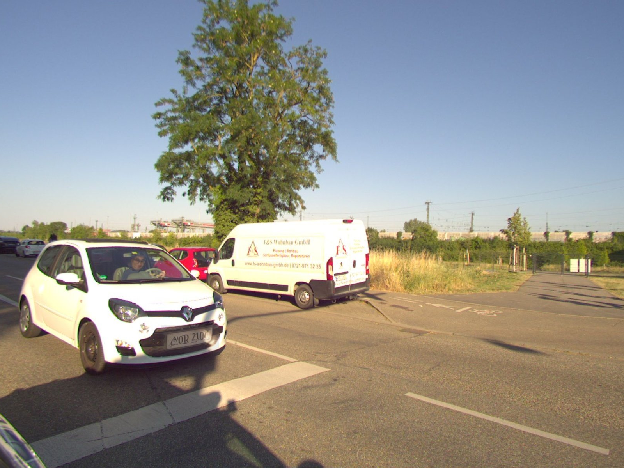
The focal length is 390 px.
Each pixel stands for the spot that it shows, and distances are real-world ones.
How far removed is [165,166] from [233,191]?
3.82 metres

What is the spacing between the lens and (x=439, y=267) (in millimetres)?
18914

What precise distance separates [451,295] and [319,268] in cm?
623

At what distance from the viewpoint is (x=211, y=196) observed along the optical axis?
25197 millimetres

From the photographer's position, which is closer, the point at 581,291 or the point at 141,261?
the point at 141,261

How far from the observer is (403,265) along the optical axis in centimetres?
1545

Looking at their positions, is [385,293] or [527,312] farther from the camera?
[385,293]

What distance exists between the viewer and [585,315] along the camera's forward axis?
10.6 metres

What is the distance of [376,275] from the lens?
14656 millimetres

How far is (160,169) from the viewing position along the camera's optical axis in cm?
2070

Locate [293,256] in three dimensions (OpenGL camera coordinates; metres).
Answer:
(-0.53, -0.63, -11.05)

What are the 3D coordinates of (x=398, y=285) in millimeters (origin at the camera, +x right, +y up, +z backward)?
(3166, -1829, -14292)

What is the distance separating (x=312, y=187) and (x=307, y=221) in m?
12.8

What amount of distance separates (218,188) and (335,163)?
7415mm

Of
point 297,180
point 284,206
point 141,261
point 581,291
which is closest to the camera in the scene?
point 141,261

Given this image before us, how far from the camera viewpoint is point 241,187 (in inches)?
915

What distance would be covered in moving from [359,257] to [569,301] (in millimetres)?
7959

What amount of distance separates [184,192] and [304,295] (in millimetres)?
17909

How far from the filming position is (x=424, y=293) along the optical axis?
14.4 m

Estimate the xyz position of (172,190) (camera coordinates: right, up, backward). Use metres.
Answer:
(-8.65, 2.61, -24.08)

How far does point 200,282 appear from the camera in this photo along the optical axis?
5434mm

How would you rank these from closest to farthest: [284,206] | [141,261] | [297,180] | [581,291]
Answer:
[141,261] < [581,291] < [297,180] < [284,206]

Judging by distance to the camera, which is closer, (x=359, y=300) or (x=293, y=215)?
(x=359, y=300)
